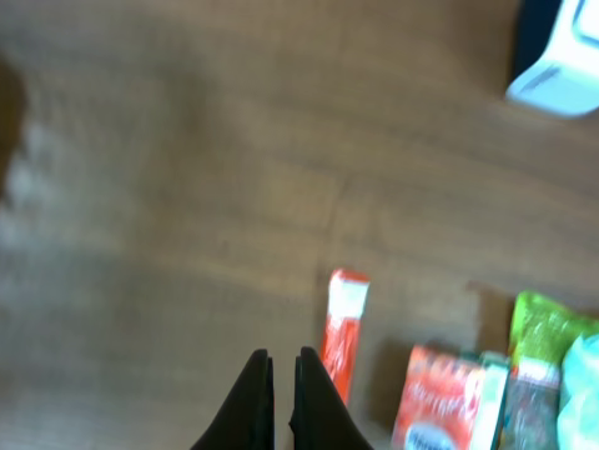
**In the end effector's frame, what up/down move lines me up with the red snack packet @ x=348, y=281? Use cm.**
down by 10.3

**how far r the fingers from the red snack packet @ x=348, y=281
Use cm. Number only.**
22.1

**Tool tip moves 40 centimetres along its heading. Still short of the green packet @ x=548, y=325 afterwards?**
No

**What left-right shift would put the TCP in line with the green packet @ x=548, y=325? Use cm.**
right by 20.8

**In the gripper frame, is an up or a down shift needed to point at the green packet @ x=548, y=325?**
down

